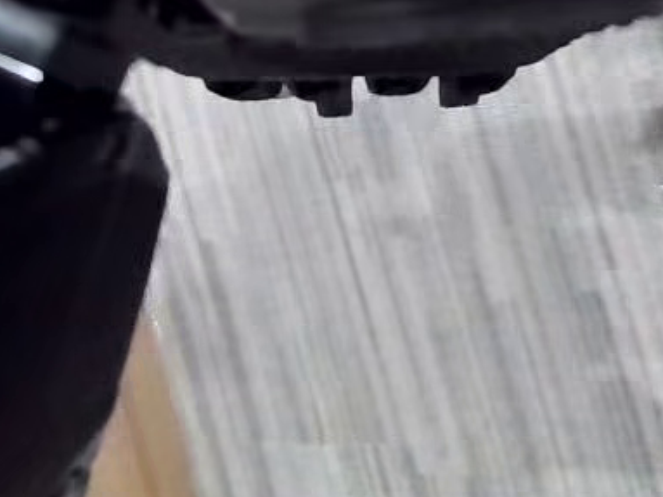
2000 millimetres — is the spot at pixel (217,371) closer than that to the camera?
yes
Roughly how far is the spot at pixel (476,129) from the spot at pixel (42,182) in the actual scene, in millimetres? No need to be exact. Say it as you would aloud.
six hundred seventy-two millimetres
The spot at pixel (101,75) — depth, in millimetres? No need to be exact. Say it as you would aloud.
sixty-one millimetres
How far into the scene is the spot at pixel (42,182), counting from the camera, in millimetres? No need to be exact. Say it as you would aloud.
fifty-four millimetres
